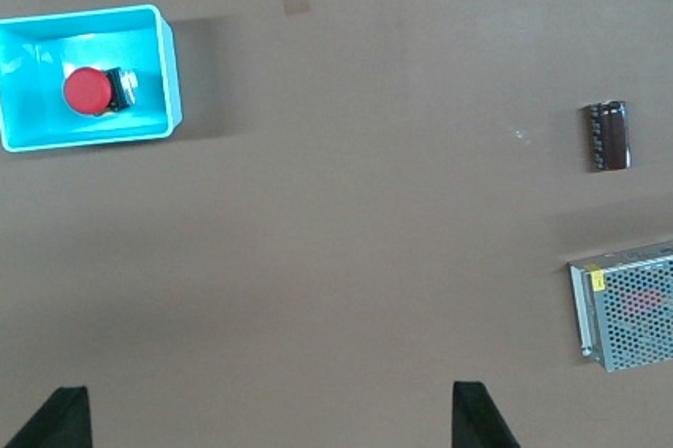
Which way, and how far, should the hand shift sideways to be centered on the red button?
Left: 17.2 centimetres.
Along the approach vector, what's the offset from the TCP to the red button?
34.2 centimetres.
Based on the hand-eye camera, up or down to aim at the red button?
Up.
